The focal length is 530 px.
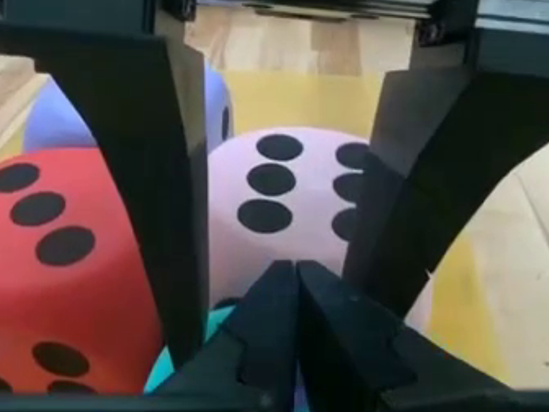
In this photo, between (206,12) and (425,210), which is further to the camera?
(206,12)

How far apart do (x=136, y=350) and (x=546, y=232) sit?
0.228 metres

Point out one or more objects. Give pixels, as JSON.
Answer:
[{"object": "soft purple cube", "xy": [61, 110]}]

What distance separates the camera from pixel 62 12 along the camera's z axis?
73 mm

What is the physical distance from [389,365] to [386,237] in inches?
1.42

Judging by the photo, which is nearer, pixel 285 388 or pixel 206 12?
pixel 285 388

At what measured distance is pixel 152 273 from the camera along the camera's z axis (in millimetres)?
100

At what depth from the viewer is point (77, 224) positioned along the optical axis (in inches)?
6.23

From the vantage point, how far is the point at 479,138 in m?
0.087

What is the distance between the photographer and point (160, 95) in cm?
8.1

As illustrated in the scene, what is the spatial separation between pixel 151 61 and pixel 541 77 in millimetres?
57

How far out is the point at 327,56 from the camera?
450 millimetres

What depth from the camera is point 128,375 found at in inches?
6.04

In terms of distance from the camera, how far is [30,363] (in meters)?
0.149

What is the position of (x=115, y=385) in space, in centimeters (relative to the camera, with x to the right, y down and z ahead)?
(-4.6, 5.2, 15.4)

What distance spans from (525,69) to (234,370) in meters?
0.062

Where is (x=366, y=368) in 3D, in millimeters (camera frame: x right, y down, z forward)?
(11, 20, 66)
